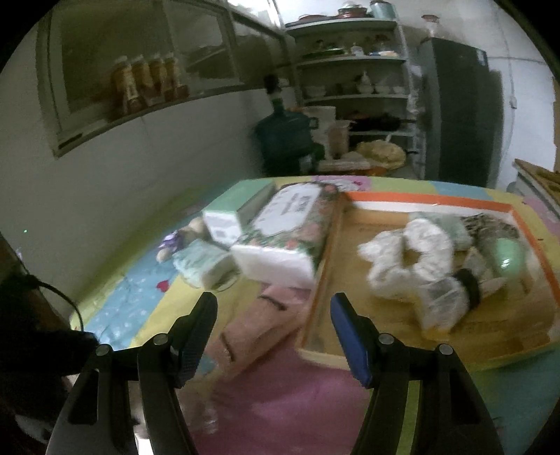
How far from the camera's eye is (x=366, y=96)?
1.402 m

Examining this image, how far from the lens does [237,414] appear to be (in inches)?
4.92

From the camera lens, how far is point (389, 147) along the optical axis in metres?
1.002

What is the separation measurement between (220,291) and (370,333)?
0.634 feet

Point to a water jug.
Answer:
(283, 140)

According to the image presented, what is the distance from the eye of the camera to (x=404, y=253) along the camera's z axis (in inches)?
8.15

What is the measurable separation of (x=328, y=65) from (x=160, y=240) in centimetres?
206.3

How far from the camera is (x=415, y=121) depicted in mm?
1398

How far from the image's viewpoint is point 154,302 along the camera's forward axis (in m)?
0.247

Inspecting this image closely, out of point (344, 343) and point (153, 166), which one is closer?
point (344, 343)

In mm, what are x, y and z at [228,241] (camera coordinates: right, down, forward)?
(-62, 4, 282)

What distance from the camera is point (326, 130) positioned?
1173 millimetres

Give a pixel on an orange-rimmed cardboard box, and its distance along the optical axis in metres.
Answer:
(434, 206), 0.241 metres

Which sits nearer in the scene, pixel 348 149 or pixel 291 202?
pixel 291 202

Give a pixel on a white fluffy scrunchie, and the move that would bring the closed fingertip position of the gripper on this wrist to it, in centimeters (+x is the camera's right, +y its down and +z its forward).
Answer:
(409, 255), offset (14.7, -1.8, 7.6)

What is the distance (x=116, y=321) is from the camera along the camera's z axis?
8.96 inches

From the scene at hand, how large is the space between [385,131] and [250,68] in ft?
4.058

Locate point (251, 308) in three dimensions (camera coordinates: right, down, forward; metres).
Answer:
(-0.022, 0.063, 0.187)

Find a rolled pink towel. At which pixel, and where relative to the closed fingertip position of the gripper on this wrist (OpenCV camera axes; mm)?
(259, 329), offset (-15, 37, 36)

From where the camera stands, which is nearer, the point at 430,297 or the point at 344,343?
the point at 344,343

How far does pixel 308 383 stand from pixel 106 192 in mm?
507
